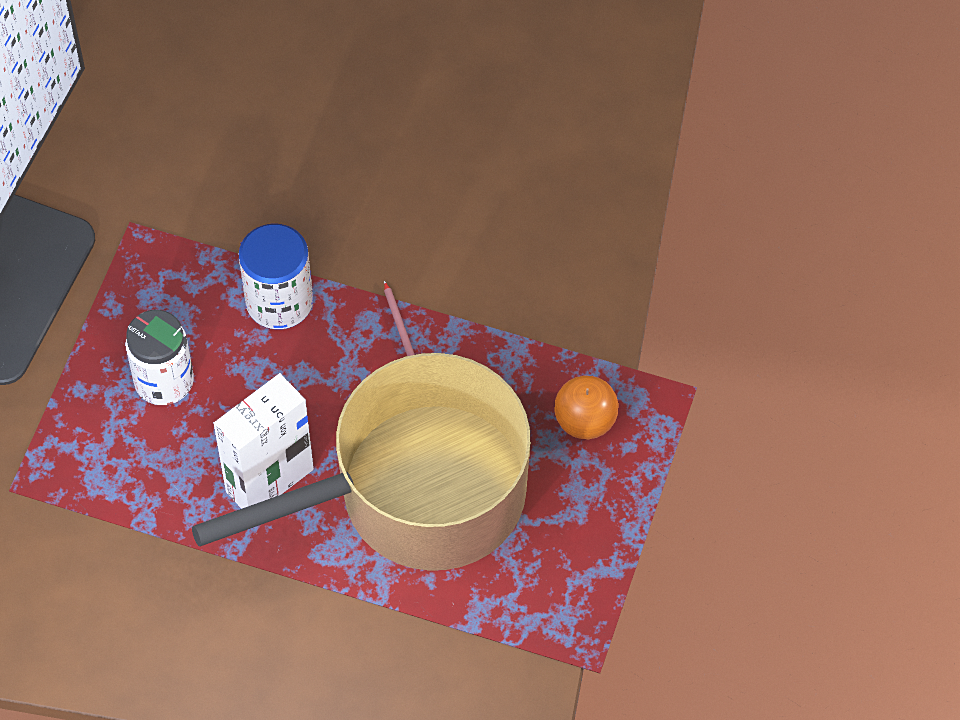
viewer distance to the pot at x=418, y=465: 3.26 m
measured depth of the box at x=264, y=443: 3.12 m
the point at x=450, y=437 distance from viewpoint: 3.27 m
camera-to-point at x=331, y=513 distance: 3.23 m
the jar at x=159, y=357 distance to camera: 3.20 m
